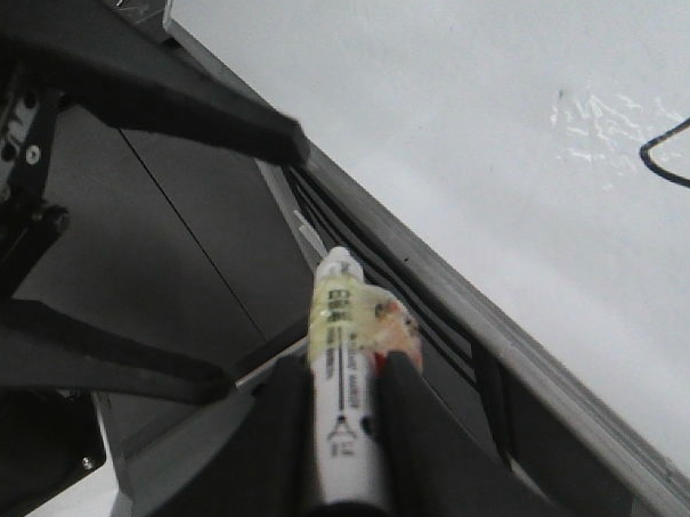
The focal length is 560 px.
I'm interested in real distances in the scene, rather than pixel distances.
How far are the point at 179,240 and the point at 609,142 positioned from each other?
0.883 metres

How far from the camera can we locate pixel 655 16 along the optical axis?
218 mm

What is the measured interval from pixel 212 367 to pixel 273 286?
105.2cm

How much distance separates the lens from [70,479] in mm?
398

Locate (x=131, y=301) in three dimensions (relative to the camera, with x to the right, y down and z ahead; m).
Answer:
(-0.396, 0.079, 1.043)

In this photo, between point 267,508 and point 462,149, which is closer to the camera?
point 267,508

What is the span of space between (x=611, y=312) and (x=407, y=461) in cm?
18.4

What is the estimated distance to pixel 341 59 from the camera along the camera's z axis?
1.322 feet

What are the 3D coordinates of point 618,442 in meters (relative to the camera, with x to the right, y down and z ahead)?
(0.109, 0.073, 0.227)

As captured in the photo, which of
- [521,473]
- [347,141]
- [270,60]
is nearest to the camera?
[347,141]

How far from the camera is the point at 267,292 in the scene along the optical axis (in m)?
1.183

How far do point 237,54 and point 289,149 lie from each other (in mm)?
463

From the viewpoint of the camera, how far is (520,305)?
10.62 inches

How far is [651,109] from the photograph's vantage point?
219 mm

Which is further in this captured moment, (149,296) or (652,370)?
(149,296)

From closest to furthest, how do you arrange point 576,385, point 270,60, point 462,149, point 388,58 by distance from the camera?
point 576,385, point 462,149, point 388,58, point 270,60

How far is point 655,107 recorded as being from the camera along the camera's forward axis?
219mm

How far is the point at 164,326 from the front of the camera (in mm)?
1112

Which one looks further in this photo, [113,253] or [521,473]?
[113,253]

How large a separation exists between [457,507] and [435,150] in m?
0.274

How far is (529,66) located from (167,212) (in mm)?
807

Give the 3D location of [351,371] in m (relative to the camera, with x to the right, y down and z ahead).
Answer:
(0.001, 0.021, 0.103)

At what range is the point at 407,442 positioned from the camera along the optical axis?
81 mm
